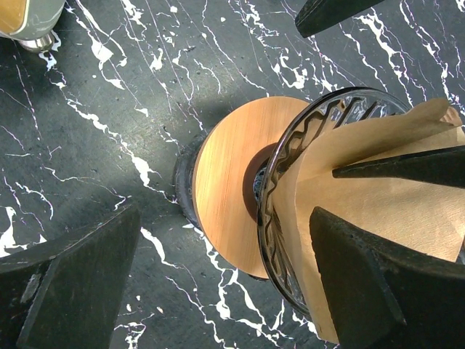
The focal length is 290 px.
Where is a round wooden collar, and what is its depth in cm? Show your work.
Position in the image: (226, 182)
Endpoints: (223, 256), (259, 99)
Apparent size = √((259 − 223)² + (256 − 99)²) = 161 px
Actual size ≈ 10.1 cm
Depth = focal length × actual size ÷ apparent size = 290 × 10.1 ÷ 161 = 18.2 cm
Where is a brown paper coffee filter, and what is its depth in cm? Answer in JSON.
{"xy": [378, 211], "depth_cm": 14.9}
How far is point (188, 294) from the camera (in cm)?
27.7
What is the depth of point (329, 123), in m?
0.14
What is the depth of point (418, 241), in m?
0.14
